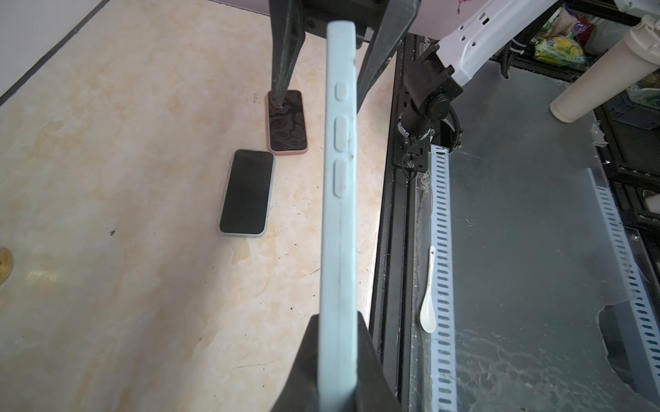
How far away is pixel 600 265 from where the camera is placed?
426 mm

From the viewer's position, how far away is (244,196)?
38.7 cm

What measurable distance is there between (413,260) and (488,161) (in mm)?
277

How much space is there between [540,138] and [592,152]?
0.13 meters

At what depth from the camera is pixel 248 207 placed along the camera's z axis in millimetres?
381

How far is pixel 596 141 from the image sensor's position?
1.828 feet

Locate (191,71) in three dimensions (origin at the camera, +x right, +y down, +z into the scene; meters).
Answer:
(-0.304, -0.249, 0.493)

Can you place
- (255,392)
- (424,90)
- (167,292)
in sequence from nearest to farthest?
(255,392)
(167,292)
(424,90)

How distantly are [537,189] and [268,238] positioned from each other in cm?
54.2

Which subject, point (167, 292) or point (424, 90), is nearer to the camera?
point (167, 292)

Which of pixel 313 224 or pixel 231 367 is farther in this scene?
pixel 313 224

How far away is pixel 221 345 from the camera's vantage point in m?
0.31

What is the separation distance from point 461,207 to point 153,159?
568mm

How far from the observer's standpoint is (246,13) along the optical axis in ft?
1.94

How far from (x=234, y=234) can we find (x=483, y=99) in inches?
24.67

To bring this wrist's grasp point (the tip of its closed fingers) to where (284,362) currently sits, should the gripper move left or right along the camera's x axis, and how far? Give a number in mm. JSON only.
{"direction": "left", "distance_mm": 66}

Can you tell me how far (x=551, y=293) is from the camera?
393mm

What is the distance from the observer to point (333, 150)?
0.07 metres

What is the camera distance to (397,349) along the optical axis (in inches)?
13.28

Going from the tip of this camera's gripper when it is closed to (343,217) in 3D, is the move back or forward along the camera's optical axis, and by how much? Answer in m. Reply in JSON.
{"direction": "back", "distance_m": 0.027}

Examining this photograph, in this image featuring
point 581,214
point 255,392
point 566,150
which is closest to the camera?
point 255,392

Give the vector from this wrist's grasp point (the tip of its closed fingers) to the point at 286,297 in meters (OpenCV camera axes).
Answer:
(-0.071, 0.091, 0.252)

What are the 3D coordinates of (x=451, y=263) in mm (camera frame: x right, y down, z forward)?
(200, 108, 393)

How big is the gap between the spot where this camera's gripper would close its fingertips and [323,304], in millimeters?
40

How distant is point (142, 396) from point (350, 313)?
0.38m

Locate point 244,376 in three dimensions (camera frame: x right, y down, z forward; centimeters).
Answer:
(-11.7, 22.2, 30.3)
